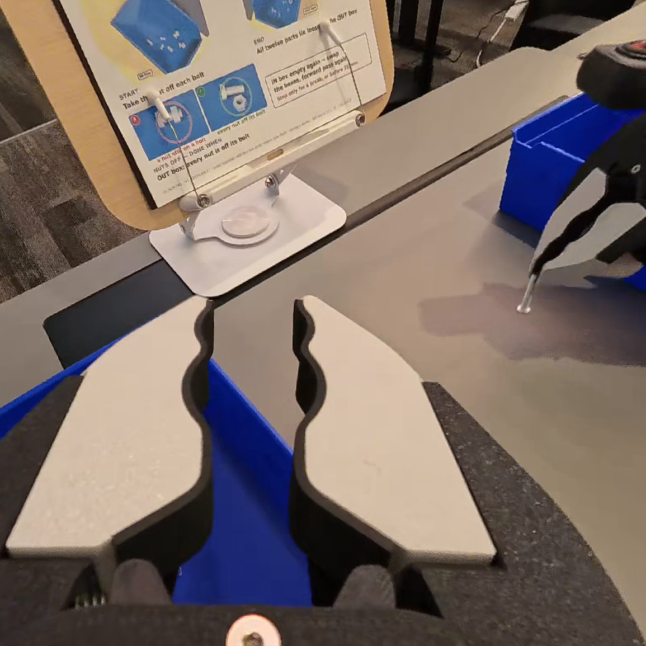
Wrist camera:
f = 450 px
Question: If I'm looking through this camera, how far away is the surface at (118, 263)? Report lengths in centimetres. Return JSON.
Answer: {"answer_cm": 54.4}

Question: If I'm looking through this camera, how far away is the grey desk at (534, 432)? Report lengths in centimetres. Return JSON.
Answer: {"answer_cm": 41.0}

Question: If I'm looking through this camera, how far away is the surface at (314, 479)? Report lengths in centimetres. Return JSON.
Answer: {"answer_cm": 7.3}

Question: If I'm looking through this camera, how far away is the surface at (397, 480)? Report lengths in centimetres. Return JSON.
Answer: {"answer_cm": 7.6}

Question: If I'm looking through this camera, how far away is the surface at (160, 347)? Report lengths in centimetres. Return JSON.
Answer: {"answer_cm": 9.8}

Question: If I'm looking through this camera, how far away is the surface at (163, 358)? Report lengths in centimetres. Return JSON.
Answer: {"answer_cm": 9.5}

